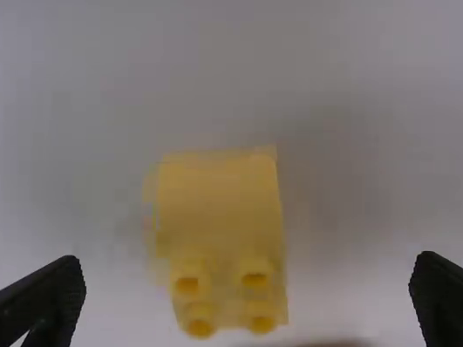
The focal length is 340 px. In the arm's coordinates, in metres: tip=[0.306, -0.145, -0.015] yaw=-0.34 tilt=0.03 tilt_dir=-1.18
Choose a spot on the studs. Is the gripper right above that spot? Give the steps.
Studs: at (256, 278)
Spot straight below the gripper: (249, 273)
Error right in the image ≈ 0.001 m
Error up in the image ≈ 0.003 m
Image right, in the arm's axes = (cos(yaw), sin(yaw)) = (cos(-0.34), sin(-0.34)) = (0.943, -0.333)
Image up, in the arm's axes = (-sin(yaw), cos(yaw)) = (0.333, 0.943)
Move = error right × image right + error up × image up = 0.001 × (0.943, -0.333) + 0.003 × (0.333, 0.943) = (0.002, 0.002) m
Goal = tip + move = (0.306, -0.145) + (0.002, 0.002) = (0.308, -0.143) m
Distance to move = √(0.002² + 0.002²) = 0.003 m
Lined up (within 0.02 m)? 0.003 < 0.02, so yes
